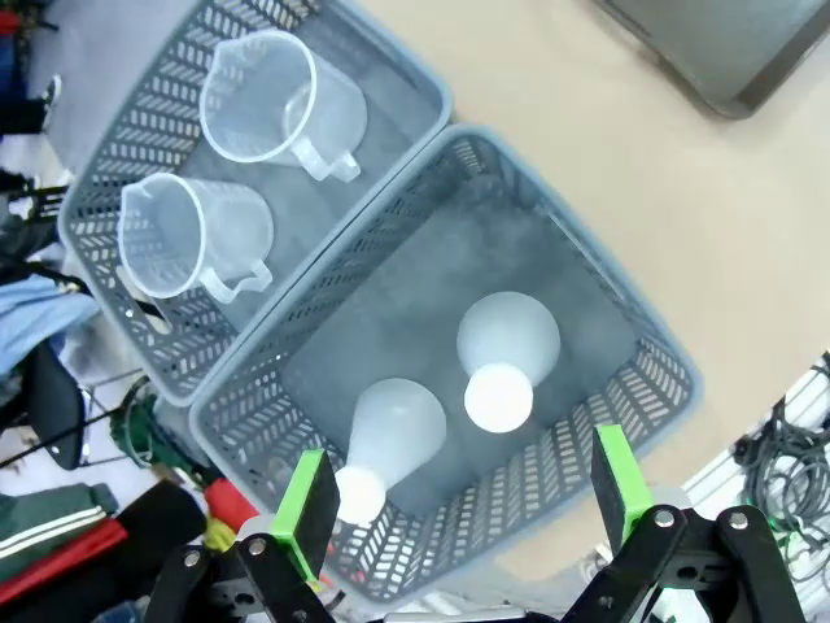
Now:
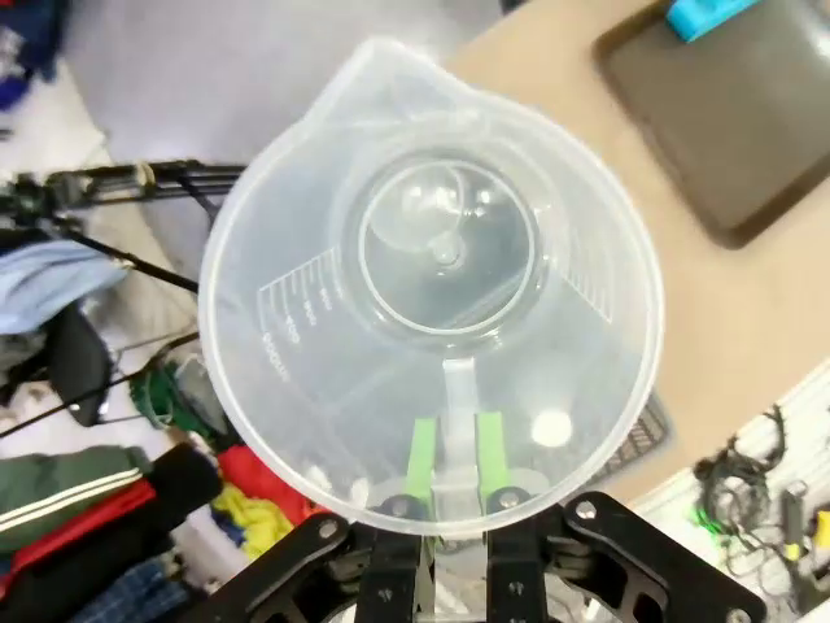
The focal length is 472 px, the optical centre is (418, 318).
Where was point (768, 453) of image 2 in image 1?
[822, 419]
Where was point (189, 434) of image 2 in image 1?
[175, 471]
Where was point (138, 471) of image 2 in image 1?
[101, 509]
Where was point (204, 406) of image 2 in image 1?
[183, 440]
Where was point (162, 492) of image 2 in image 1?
[134, 532]
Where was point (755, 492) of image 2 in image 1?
[813, 472]
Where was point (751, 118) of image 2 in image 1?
out of view
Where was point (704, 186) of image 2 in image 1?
[682, 47]
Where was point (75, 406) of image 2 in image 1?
[55, 449]
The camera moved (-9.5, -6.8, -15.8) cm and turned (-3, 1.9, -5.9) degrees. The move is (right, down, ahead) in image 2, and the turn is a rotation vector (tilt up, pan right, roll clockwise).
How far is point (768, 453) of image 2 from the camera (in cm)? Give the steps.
In image 1: (822, 419)
Lens distortion: too large to triangulate
Depth ≈ 63.4 cm
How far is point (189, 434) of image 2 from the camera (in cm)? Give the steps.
In image 1: (175, 471)
Lens distortion: too large to triangulate
Depth ≈ 164.3 cm
